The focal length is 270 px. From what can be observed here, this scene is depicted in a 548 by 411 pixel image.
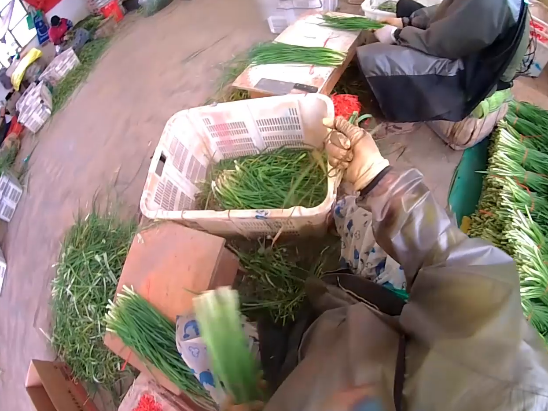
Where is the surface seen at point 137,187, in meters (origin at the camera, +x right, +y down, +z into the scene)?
(-0.805, -0.102, 1.438)

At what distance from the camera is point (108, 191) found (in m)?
1.527

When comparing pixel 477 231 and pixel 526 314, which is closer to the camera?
pixel 526 314

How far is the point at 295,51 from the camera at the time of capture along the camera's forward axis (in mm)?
1076

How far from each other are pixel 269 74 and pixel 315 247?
776mm

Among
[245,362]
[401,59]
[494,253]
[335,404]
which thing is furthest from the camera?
[401,59]

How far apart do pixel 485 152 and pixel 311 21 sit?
1.156 meters

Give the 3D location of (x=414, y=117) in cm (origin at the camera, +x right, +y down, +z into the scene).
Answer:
(55.6, -35.9, 94.1)

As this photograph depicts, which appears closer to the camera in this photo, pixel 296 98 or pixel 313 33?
pixel 296 98

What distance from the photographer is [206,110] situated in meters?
1.028

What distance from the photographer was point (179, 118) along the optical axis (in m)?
1.091

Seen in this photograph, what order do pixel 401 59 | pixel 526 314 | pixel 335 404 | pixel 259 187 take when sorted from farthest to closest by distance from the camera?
pixel 259 187 → pixel 401 59 → pixel 526 314 → pixel 335 404

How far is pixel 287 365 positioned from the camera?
478 mm

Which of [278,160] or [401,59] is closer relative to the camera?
[401,59]

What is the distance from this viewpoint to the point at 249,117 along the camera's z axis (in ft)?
3.489

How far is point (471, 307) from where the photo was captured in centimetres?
19.7

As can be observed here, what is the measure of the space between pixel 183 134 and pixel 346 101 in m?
0.729

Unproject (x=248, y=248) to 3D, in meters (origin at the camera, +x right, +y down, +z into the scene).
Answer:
(-0.106, 0.174, 1.090)

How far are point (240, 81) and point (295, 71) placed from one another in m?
0.252

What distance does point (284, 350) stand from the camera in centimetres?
52.2

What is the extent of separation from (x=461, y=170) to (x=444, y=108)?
35.2 cm

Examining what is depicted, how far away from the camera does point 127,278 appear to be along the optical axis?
2.770ft

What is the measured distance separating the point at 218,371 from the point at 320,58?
1.140 metres
